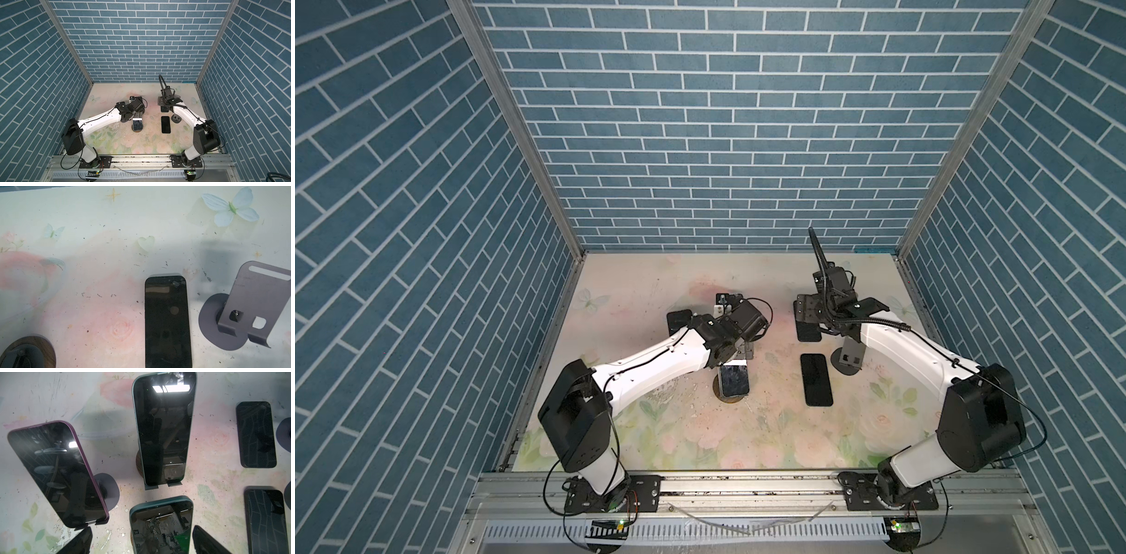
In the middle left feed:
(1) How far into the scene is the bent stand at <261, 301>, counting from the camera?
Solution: ~15.9 cm.
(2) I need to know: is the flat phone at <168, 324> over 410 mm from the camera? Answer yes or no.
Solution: No.
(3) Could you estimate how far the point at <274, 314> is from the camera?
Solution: ~15.7 cm.
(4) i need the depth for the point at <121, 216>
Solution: ~33.1 cm.
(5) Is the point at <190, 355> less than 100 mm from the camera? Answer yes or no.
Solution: No.
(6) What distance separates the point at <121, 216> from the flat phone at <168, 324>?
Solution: ~23.0 cm.
